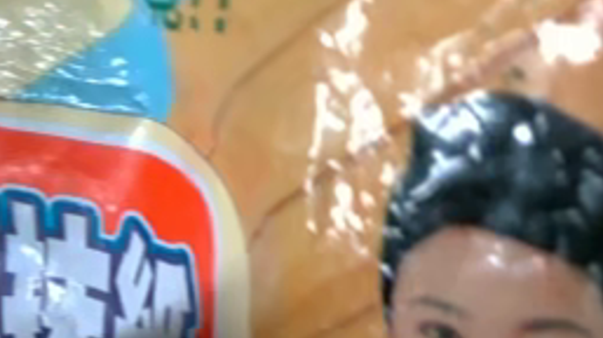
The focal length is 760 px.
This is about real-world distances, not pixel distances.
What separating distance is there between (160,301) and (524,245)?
4.0 cm

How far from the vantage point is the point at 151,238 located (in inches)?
3.06

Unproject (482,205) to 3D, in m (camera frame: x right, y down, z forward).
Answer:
(0.013, 0.003, 0.053)

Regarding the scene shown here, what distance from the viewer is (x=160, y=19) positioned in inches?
2.83

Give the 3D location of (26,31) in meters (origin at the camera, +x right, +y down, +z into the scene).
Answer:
(-0.029, -0.014, 0.083)

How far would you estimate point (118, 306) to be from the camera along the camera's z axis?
82mm

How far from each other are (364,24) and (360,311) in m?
0.022

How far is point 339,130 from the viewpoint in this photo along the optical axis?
5.9 centimetres

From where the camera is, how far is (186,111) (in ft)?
0.240

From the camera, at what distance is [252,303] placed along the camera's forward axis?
0.068m

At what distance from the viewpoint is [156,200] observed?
0.077 meters

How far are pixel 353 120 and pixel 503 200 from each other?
0.52 inches

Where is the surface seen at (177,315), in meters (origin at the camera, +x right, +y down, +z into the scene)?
(-0.012, 0.014, 0.076)

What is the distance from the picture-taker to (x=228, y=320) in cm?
7.0

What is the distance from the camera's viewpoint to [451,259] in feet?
0.176

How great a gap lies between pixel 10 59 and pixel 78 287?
0.083ft

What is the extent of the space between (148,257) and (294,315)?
0.067 feet
